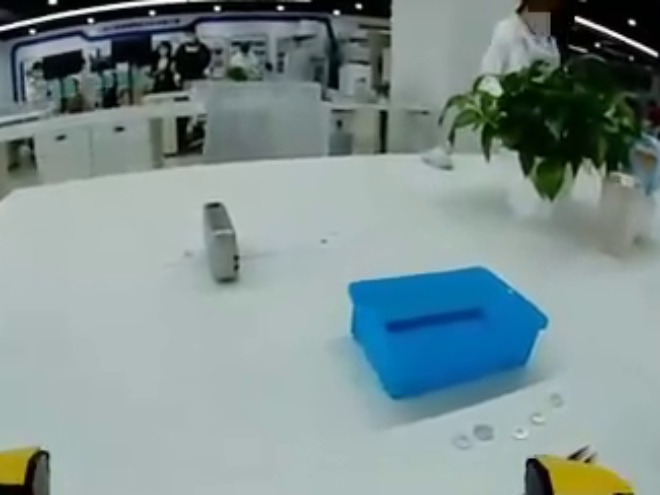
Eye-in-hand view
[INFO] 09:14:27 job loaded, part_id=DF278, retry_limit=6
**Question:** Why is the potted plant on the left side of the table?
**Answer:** The plant is actually on the right side of the table, toward the back.

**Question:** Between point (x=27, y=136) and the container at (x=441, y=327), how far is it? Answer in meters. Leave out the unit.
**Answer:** 2.77

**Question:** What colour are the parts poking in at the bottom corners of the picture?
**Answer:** They are yellow with black.

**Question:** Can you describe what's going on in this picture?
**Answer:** A large white table holds a plastic bin, a small grey upright object, a few little round pieces and some green foliage. Behind it is a brightly lit indoor space with cabinets, a chair and several people standing around. Parts of what seems to be a gripper show at the bottom corners.

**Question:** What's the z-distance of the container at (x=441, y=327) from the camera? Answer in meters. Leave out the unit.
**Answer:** 0.44

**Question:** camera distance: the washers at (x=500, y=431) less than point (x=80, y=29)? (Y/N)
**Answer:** Y

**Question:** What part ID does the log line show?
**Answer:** The log line shows part ID DF278.

